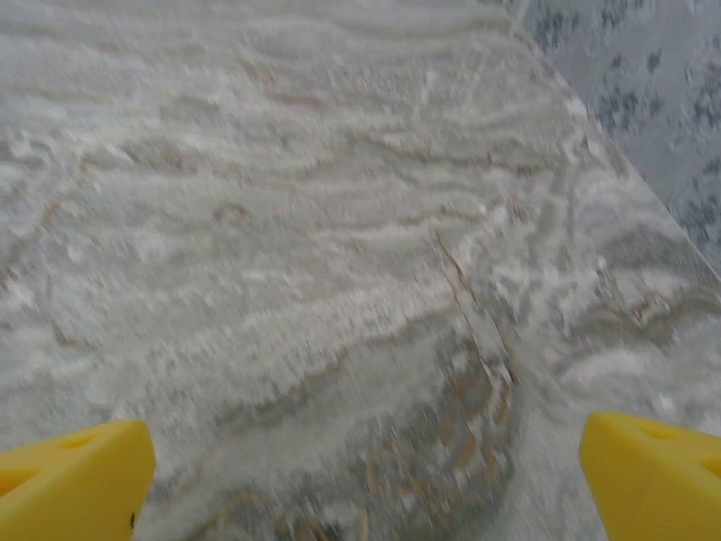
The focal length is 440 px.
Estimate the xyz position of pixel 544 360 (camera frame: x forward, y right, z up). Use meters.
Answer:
(0.182, 0.076, -0.037)

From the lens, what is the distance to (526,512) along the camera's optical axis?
149 millimetres

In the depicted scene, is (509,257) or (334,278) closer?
(334,278)

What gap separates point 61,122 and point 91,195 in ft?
0.179

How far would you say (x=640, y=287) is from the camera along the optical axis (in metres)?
0.211

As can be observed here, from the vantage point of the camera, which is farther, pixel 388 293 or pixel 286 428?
pixel 388 293

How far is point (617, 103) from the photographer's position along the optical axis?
0.342 m

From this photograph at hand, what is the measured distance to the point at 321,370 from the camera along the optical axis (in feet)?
0.548

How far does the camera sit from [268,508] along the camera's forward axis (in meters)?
0.139

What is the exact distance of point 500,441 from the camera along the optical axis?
161 millimetres

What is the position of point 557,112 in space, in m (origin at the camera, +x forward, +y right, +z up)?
(0.282, 0.126, 0.102)

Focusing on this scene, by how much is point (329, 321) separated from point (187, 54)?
0.641 feet

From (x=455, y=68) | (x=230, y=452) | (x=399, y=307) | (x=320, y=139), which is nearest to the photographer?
(x=230, y=452)

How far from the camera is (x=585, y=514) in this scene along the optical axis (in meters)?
0.151

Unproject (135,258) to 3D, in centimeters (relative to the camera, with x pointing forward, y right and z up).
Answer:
(18.2, -9.4, 0.5)

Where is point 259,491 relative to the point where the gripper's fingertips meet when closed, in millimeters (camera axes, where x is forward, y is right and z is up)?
(48, -34, -36)

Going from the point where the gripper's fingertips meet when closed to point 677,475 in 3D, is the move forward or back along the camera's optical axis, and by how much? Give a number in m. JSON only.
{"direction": "back", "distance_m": 0.027}

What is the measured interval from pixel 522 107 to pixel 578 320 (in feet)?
0.498

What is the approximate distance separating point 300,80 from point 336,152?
0.064 metres

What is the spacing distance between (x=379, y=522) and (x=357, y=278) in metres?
0.093

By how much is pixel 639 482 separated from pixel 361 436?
0.096 metres

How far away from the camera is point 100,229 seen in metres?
0.188

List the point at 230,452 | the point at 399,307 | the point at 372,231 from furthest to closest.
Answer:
the point at 372,231
the point at 399,307
the point at 230,452

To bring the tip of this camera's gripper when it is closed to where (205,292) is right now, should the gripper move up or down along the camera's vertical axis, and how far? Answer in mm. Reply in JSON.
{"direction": "up", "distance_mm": 27}

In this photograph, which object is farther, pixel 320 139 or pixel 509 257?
pixel 320 139

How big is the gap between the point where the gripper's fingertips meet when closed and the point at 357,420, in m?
0.068

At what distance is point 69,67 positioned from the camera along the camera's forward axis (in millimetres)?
242
